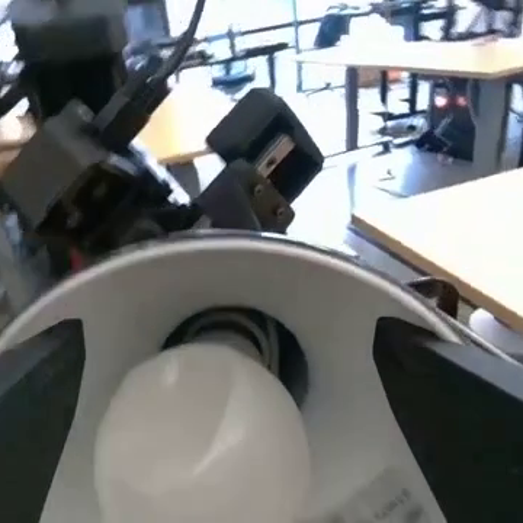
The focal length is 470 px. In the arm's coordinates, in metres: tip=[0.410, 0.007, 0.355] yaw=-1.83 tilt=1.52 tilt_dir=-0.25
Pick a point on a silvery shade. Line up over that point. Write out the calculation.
Silvery shade: pixel (218, 269)
Where the gripper would land: (255, 403)
Gap right in the image ≈ -0.005 m
Gap up in the image ≈ 0.011 m
Image right, in the arm's axes = (cos(yaw), sin(yaw)) = (cos(-1.83), sin(-1.83)) = (-0.256, -0.967)
Image up, in the arm's axes = (-sin(yaw), cos(yaw)) = (0.967, -0.256)
Move = gap right × image right + gap up × image up = -0.005 × (-0.256, -0.967) + 0.011 × (0.967, -0.256) = (0.012, 0.002) m
New position = tip + move = (0.410, 0.007) + (0.012, 0.002) = (0.422, 0.009) m
Distance to move = √(0.012² + 0.002²) = 0.012 m
Lined up to begin with (within 0.02 m)? 0.012 < 0.02, so yes
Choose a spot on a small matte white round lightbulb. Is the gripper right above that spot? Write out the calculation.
Small matte white round lightbulb: pixel (195, 422)
Where the gripper would land: (255, 403)
Gap right in the image ≈ -0.016 m
Gap up in the image ≈ -0.003 m
Image right, in the arm's axes = (cos(yaw), sin(yaw)) = (cos(-1.83), sin(-1.83)) = (-0.256, -0.967)
Image up, in the arm's axes = (-sin(yaw), cos(yaw)) = (0.967, -0.256)
Move = gap right × image right + gap up × image up = -0.016 × (-0.256, -0.967) + (-0.003) × (0.967, -0.256) = (0.001, 0.016) m
New position = tip + move = (0.410, 0.007) + (0.001, 0.016) = (0.411, 0.023) m
Distance to move = √(0.001² + 0.016²) = 0.016 m
Lined up (within 0.02 m)? 0.016 < 0.02, so yes
